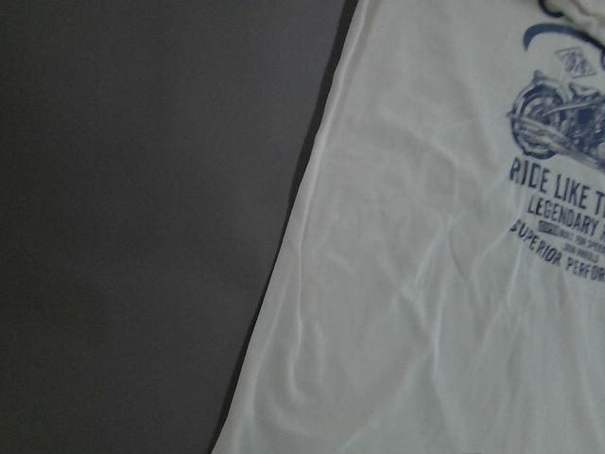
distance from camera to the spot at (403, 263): 25.4cm
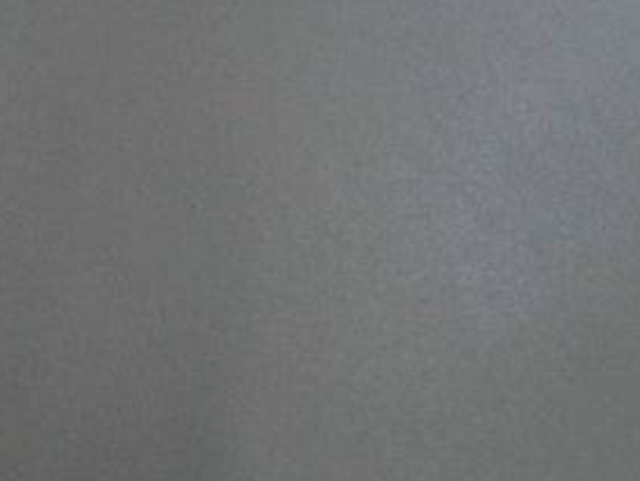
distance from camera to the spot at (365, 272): 22.8cm
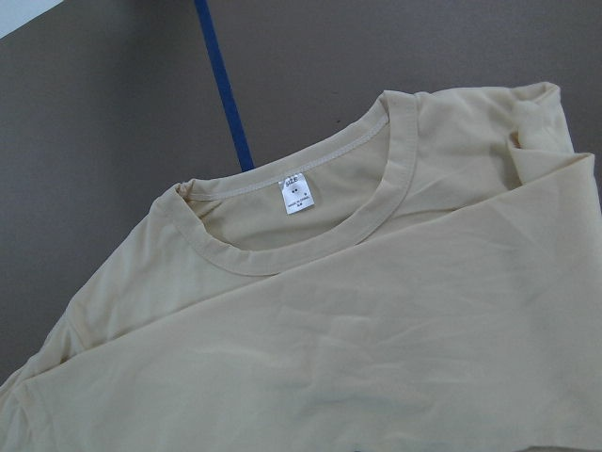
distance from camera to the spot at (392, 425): 26.7cm
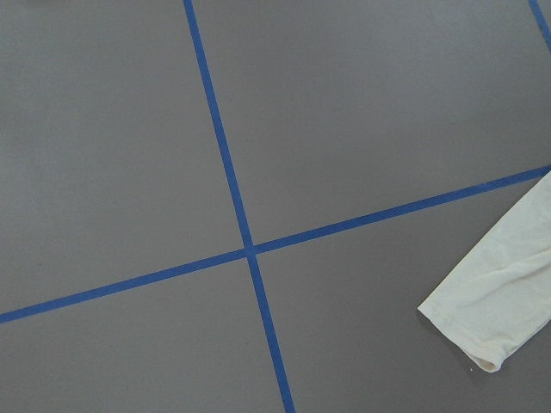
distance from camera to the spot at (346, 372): 40.8cm
